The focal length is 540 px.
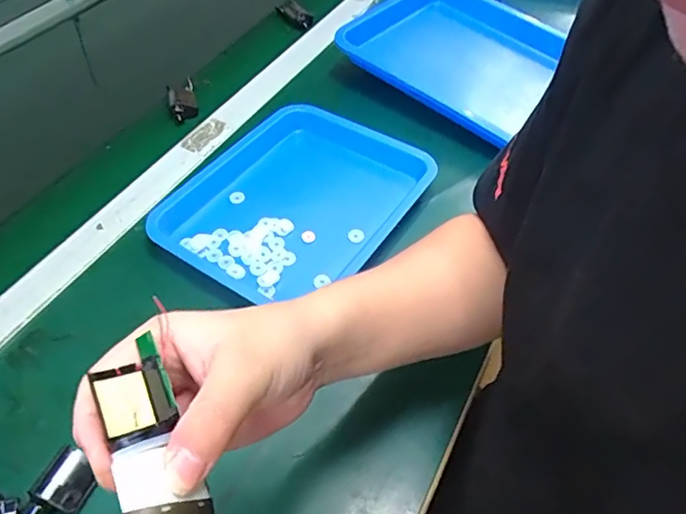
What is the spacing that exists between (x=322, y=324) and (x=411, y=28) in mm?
645

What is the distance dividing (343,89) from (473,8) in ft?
0.809

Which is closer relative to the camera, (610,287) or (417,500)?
(610,287)

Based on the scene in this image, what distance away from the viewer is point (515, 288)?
34.0 cm

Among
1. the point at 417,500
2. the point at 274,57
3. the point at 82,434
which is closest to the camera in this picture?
the point at 82,434

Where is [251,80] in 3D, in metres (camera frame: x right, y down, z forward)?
(-0.134, -0.257, 0.782)

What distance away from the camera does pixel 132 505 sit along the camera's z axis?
0.212 m

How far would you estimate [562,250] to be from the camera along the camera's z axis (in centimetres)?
28.8

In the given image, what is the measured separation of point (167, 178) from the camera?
0.649 metres

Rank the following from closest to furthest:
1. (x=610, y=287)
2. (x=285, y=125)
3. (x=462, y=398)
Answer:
(x=610, y=287), (x=462, y=398), (x=285, y=125)

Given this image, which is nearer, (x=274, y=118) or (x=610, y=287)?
(x=610, y=287)

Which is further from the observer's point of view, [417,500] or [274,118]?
[274,118]

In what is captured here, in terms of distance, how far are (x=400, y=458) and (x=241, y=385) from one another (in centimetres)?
24.6

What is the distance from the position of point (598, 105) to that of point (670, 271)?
0.321ft

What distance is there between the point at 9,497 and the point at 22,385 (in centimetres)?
9.6

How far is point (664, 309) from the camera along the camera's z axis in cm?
21.9

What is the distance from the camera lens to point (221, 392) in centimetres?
23.7

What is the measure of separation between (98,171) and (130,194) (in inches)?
2.51

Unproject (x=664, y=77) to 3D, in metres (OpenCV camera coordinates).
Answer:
(0.138, -0.077, 0.242)

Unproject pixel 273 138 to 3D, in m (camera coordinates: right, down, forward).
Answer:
(-0.088, -0.149, 0.676)

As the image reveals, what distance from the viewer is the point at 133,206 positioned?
0.611 metres

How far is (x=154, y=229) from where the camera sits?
56.1 centimetres

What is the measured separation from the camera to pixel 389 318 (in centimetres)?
35.4
